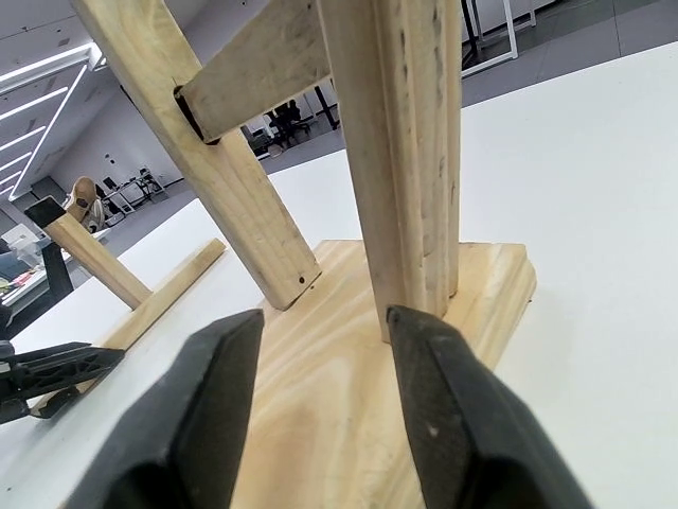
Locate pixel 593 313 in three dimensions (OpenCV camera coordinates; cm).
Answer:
(10.8, 1.4, 13.4)

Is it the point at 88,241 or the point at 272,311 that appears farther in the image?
the point at 88,241

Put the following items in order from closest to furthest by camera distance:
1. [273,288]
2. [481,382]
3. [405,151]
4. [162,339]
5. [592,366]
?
[481,382] → [405,151] → [592,366] → [273,288] → [162,339]

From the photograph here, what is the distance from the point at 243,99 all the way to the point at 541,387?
16.6cm

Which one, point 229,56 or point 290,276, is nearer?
point 229,56

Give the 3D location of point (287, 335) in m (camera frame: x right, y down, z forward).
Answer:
(-0.026, 0.031, 0.178)

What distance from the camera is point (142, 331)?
1.089ft

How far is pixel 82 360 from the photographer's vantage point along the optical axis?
10.99 inches

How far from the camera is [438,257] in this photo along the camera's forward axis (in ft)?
0.374

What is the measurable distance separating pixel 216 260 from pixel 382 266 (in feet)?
1.095

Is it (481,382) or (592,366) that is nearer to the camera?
(481,382)

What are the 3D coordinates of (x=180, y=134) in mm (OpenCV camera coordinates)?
(-78, -74, 162)

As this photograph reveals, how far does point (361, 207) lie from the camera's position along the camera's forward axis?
0.344 ft

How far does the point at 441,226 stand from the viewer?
10.9 cm

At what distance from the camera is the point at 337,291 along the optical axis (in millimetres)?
188

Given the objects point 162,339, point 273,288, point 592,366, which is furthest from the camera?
point 162,339

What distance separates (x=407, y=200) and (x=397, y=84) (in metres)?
0.030

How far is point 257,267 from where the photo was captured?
7.45 inches

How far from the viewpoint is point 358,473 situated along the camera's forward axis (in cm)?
10.3

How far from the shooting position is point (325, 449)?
0.115 m

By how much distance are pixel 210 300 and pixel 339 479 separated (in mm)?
254

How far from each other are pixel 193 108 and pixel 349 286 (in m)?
0.121

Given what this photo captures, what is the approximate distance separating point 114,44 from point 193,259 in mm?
256
